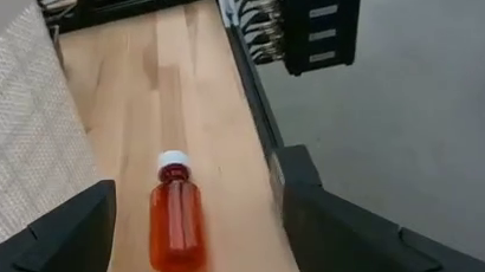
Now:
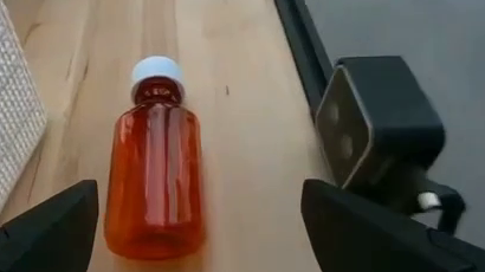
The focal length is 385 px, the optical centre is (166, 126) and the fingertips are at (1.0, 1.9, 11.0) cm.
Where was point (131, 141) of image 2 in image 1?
[160, 204]
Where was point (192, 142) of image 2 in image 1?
[195, 201]
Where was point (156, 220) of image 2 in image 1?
[178, 248]
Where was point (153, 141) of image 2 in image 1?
[173, 203]
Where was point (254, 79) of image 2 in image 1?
[236, 159]
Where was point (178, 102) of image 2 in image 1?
[187, 178]
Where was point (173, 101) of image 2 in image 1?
[184, 178]
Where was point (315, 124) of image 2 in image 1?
[270, 187]
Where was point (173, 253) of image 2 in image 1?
[189, 268]
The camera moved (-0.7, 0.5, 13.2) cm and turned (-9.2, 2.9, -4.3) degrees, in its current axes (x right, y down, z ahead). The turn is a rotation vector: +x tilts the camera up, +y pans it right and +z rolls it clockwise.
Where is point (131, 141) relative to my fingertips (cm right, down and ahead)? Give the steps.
Same point in image 1: (160, 204)
Lens distortion: small
With the camera's turn undone = (160, 204) rotated by (9.2, -2.9, 4.3) degrees = (137, 140)
Shift in x = 137 − 131 = 6 px, too small to triangulate
Depth by eye ≈ 17.5 cm
Right of the camera = (x − centre x) × depth / focal length = (131 − 166) × 17.5 / 385 = -1.6 cm
Down from the camera = (y − centre y) × depth / focal length = (141 − 126) × 17.5 / 385 = 0.7 cm
From the fingertips = (right, down, depth) − fingertips = (-1.6, 0.7, 17.5) − (1.0, 1.9, 11.0) = (-2.6, -1.2, 6.5) cm
Would the fingertips close on that exact spot? no
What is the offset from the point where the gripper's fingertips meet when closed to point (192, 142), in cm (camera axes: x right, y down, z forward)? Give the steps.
Same point in image 1: (195, 201)
Lens distortion: small
With the camera's turn undone = (195, 201) rotated by (9.2, -2.9, 4.3) degrees = (172, 139)
Shift in x = 172 − 192 = -20 px
Pixels from centre = 172 − 166 = 6 px
Depth = (focal length × move right − pixels from centre × move ahead) / shift = (385 × (-0.7) − 6 × 13.2) / (-20) = (-269.5 − 79.2) / (-20) = -348.7 / (-20) = 17.4 cm
Right of the camera = (x − centre x) × depth / focal length = (192 − 166) × 17.4 / 385 = 1.2 cm
Down from the camera = (y − centre y) × depth / focal length = (142 − 126) × 17.4 / 385 = 0.7 cm
From the fingertips = (right, down, depth) − fingertips = (1.2, 0.7, 17.4) − (1.0, 1.9, 11.0) = (0.2, -1.2, 6.4) cm
Would the fingertips close on that exact spot? no
